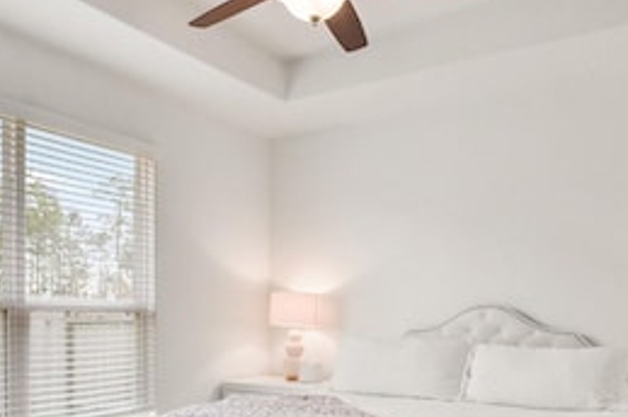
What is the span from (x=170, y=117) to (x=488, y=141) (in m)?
2.00

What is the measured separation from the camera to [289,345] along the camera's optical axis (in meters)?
4.59

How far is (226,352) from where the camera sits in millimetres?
4504

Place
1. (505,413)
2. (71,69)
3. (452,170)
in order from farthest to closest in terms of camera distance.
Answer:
(452,170)
(71,69)
(505,413)

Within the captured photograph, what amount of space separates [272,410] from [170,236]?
5.57 feet

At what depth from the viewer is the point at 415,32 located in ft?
12.9

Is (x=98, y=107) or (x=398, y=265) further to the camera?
(x=398, y=265)

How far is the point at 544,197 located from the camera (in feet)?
13.2

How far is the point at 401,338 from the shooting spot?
4168 millimetres

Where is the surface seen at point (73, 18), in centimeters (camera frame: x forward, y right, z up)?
(324, -112, 86)

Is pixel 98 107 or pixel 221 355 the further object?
pixel 221 355

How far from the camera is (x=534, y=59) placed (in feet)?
12.2

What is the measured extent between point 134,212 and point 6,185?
33.1 inches

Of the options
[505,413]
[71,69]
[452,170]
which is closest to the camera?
[505,413]

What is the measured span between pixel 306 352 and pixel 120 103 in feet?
6.92

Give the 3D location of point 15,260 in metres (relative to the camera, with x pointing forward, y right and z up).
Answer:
(3.25, -1.48, -0.27)

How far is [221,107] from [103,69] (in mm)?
866

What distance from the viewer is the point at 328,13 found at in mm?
2334

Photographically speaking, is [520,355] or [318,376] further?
[318,376]

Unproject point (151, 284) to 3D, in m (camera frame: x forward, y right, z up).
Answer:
(3.99, -0.99, -0.48)

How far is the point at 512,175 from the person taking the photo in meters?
4.14

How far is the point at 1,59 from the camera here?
10.9 ft

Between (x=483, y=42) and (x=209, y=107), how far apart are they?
5.86 ft
